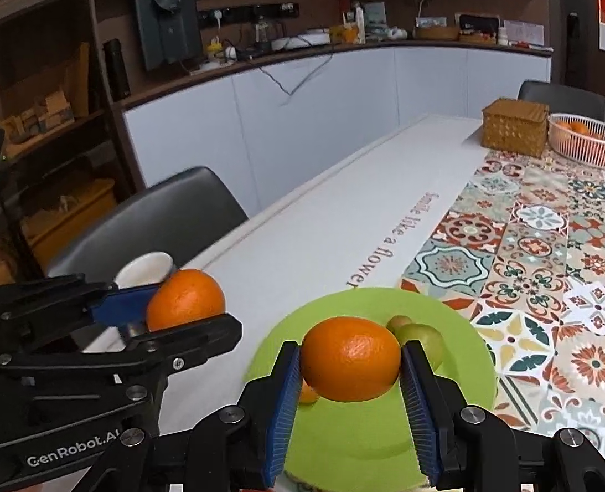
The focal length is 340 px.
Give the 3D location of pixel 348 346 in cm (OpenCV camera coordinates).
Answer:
(1.4, 3.2, 10.5)

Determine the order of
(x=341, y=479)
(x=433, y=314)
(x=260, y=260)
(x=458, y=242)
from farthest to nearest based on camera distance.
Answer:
(x=260, y=260)
(x=458, y=242)
(x=433, y=314)
(x=341, y=479)

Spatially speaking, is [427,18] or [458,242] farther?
[427,18]

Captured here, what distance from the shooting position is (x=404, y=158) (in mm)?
730

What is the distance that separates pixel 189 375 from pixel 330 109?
1.345 meters

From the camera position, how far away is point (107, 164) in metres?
1.334

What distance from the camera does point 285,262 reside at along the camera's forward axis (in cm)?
47.6

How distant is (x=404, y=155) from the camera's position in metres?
0.744

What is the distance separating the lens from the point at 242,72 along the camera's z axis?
105.0 cm

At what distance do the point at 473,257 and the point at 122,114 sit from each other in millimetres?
920

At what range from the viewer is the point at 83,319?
15.7cm

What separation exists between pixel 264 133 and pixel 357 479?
46.03 inches

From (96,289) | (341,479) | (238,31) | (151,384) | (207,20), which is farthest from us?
(238,31)

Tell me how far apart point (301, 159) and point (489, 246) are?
1063 mm

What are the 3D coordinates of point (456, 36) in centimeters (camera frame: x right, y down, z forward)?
(83.4, -122.4, 155.2)

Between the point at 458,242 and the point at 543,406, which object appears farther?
the point at 458,242

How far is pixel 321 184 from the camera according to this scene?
673mm

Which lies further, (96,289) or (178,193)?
(178,193)

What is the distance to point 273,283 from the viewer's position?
44.1 cm

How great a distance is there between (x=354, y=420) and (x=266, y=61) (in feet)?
3.897

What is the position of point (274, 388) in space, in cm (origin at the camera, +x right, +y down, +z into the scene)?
(-0.8, 3.9, 8.9)

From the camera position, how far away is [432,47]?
1.581m

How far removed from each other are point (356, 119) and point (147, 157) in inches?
41.53
